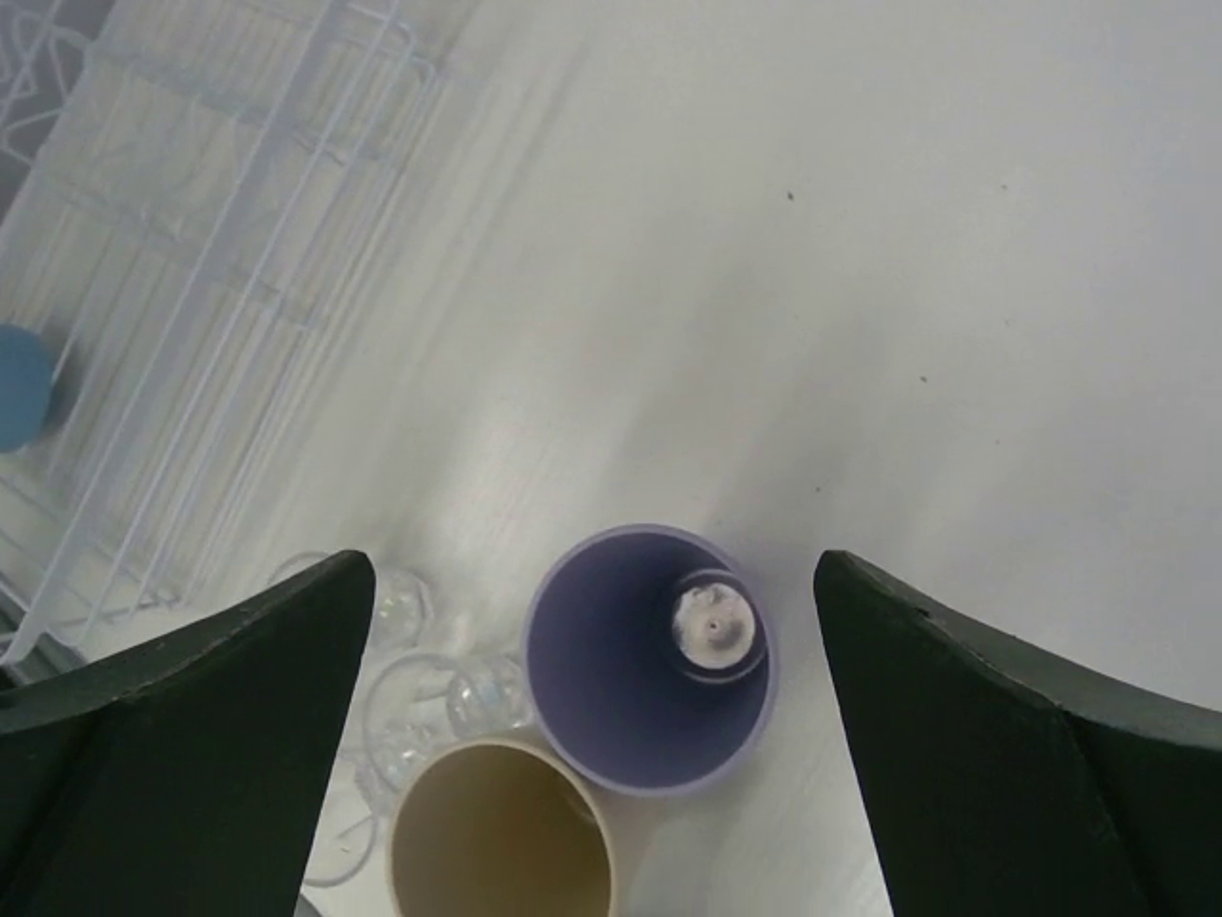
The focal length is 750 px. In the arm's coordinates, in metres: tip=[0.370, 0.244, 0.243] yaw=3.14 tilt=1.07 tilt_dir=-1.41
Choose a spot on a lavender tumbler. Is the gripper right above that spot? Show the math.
Lavender tumbler: at (652, 715)
Where the gripper would land: (733, 584)
Error right in the image: about -0.027 m
Error up in the image: about -0.053 m
Image right, in the arm's axes = (cos(yaw), sin(yaw)) = (cos(3.14), sin(3.14)) = (-1.000, 0.002)
Image up, in the arm's axes = (-sin(yaw), cos(yaw)) = (-0.002, -1.000)
Move = error right * image right + error up * image up = -0.027 * (-1.000, 0.002) + (-0.053) * (-0.002, -1.000) = (0.027, 0.053) m
Goal = tip + move = (0.370, 0.244) + (0.027, 0.053) = (0.397, 0.297) m
Distance to move = sqrt(0.027^2 + 0.053^2) = 0.059 m
Lined up (within 0.02 m)? 0.059 >= 0.02, so no
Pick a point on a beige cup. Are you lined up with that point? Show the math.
Beige cup: at (499, 831)
Where the gripper would land: (733, 584)
Error right in the image: about -0.091 m
Error up in the image: about -0.102 m
Image right, in the arm's axes = (cos(yaw), sin(yaw)) = (cos(3.14), sin(3.14)) = (-1.000, 0.002)
Image up, in the arm's axes = (-sin(yaw), cos(yaw)) = (-0.002, -1.000)
Move = error right * image right + error up * image up = -0.091 * (-1.000, 0.002) + (-0.102) * (-0.002, -1.000) = (0.091, 0.102) m
Goal = tip + move = (0.370, 0.244) + (0.091, 0.102) = (0.461, 0.346) m
Distance to move = sqrt(0.091^2 + 0.102^2) = 0.137 m
Lined up (within 0.02 m)? 0.137 >= 0.02, so no
